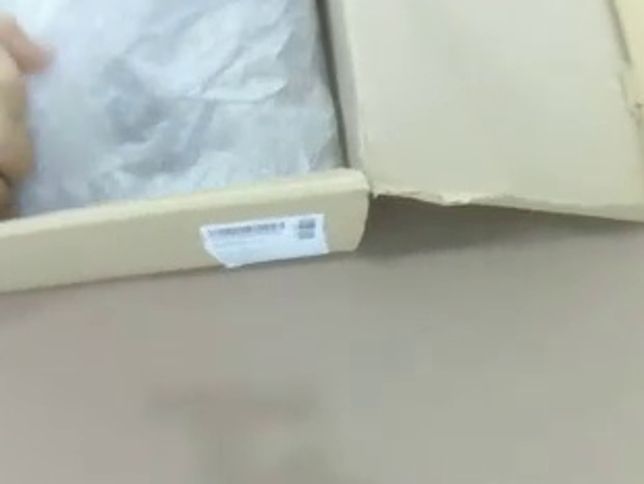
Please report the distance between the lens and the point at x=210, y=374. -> 37.0 cm
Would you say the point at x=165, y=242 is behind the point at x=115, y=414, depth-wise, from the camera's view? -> no
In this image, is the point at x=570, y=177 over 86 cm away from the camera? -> no
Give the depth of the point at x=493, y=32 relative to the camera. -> 34.2 cm
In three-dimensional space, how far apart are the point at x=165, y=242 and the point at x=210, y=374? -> 9.0 cm
